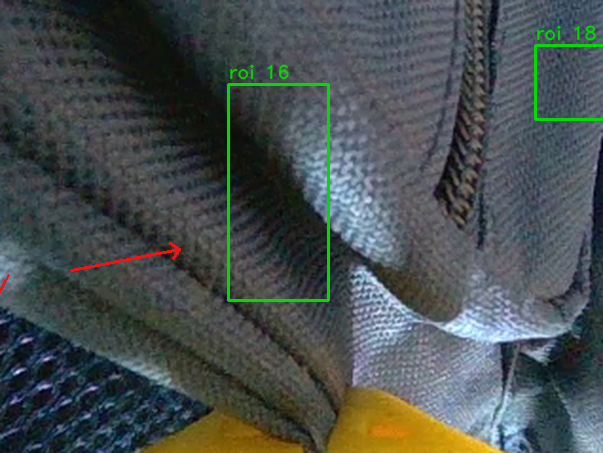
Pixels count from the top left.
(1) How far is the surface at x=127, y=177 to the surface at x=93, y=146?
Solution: Around 0.5 cm.
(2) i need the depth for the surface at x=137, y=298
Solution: Roughly 7.2 cm.
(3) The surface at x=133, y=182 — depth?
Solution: Roughly 7.0 cm.
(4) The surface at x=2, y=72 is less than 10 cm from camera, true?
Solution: Yes.
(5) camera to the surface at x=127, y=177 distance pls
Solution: 7.0 cm, roughly.
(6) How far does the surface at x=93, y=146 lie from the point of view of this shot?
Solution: About 6.7 cm.
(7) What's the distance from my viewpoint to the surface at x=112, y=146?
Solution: Estimated at 6.8 cm.
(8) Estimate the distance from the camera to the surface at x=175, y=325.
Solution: The surface at x=175, y=325 sits about 7.6 cm away.
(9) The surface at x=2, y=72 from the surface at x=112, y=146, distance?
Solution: 1.2 cm
